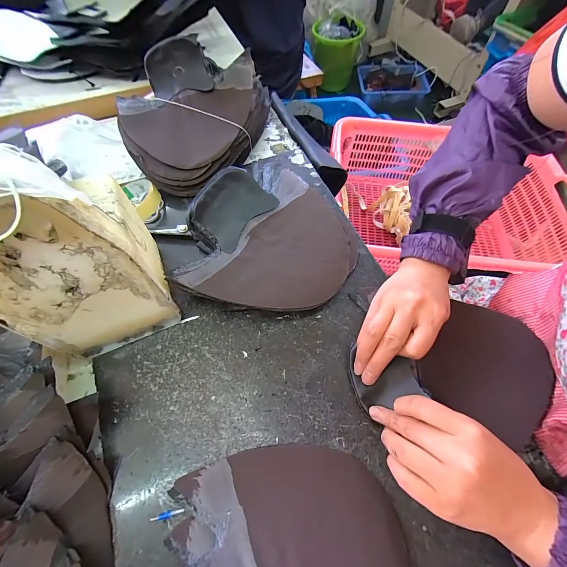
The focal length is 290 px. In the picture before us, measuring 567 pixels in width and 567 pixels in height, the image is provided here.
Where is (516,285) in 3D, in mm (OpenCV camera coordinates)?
(255, 2, 313)

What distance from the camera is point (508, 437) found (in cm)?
24.8

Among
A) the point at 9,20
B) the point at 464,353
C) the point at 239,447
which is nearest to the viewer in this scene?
the point at 239,447

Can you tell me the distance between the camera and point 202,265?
30.4cm

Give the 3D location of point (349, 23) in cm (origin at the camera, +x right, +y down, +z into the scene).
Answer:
(40.9, -160.6, 176.1)

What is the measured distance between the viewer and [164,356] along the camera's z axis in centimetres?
30.6

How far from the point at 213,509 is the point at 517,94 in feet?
1.53

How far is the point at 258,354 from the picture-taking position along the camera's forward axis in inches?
12.05

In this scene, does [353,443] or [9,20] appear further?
[9,20]

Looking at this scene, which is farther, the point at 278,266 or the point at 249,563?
the point at 278,266

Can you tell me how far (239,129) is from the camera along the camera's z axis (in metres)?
0.41

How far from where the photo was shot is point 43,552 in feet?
0.74

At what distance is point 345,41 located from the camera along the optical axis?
1.66 meters

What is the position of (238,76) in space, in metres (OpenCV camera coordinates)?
(-0.065, -0.297, 0.408)

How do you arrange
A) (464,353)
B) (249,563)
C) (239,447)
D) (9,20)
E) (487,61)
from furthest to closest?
(487,61)
(9,20)
(464,353)
(239,447)
(249,563)

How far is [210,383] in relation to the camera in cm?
29.2

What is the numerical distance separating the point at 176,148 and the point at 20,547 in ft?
1.40

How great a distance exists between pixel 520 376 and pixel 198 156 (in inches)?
17.33

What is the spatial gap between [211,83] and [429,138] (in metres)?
0.56

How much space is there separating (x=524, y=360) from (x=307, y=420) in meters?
0.22

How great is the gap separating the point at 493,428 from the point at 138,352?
352 millimetres

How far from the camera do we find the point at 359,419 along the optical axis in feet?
0.91

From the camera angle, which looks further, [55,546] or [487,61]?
[487,61]
